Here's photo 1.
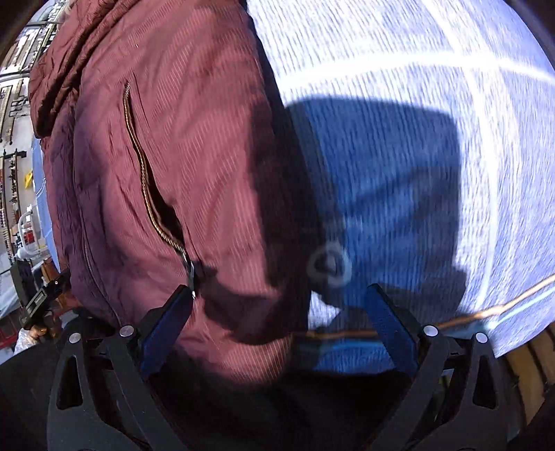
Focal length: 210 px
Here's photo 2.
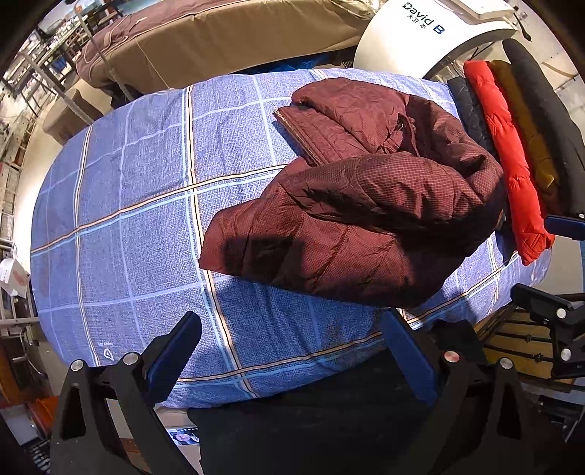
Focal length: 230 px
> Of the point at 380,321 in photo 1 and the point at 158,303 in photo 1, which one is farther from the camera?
The point at 158,303 in photo 1.
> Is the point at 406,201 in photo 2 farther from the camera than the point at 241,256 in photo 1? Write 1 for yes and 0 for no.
1
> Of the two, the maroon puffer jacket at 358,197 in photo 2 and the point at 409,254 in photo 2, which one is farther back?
The point at 409,254 in photo 2.
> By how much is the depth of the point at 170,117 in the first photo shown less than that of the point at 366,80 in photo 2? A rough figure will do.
38 cm.
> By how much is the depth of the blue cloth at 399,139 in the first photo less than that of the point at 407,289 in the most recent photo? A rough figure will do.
24 cm.
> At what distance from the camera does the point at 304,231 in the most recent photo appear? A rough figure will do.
Around 32 cm.
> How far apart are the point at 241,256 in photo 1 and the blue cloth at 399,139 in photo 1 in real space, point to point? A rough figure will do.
Around 9 cm.
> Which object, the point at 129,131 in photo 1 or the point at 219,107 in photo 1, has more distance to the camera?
The point at 129,131 in photo 1.
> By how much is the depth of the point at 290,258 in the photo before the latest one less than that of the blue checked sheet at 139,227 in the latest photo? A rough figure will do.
29 cm.
